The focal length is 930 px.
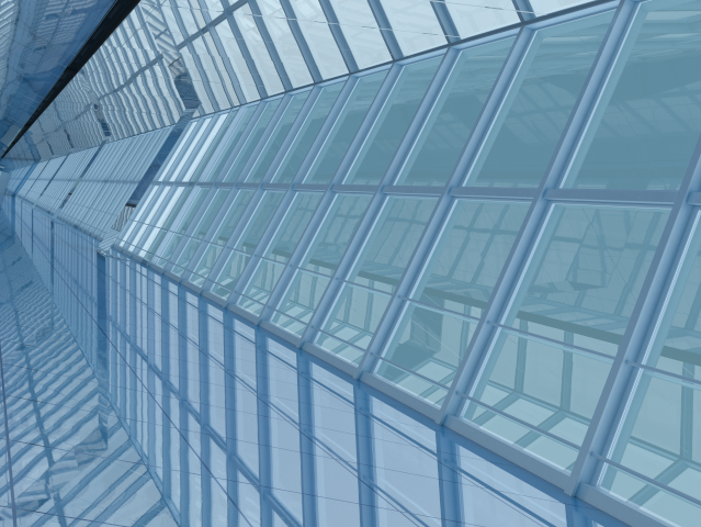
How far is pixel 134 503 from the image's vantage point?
4.26 m

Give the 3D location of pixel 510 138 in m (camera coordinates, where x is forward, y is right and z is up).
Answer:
(39.49, 6.70, 5.07)

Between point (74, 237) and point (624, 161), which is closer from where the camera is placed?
point (74, 237)

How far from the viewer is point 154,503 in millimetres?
4344

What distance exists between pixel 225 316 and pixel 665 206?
828cm

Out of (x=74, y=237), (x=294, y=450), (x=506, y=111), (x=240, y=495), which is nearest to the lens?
(x=240, y=495)

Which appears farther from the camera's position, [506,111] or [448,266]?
[506,111]

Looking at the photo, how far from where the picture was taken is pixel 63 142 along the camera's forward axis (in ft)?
173

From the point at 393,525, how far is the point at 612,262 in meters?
40.0

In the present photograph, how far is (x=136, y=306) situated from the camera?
1270 cm

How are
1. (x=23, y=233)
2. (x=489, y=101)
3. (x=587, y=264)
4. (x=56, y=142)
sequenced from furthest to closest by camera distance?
(x=56, y=142)
(x=587, y=264)
(x=23, y=233)
(x=489, y=101)

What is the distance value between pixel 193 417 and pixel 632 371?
10.5ft

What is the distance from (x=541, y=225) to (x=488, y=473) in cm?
286

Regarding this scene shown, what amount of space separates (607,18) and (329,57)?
109ft

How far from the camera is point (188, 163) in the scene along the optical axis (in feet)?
80.9

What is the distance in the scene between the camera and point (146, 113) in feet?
94.9

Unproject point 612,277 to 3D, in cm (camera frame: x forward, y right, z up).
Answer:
(4347, 1140, -38)

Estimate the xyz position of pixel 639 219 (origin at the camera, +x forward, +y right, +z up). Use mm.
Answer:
(44474, 13079, 2121)

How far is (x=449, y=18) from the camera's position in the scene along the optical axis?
11307 millimetres

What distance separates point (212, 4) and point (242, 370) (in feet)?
14.4

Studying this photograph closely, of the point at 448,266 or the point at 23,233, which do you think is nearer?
the point at 23,233

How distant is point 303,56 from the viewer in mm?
15090

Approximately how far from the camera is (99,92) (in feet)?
74.7
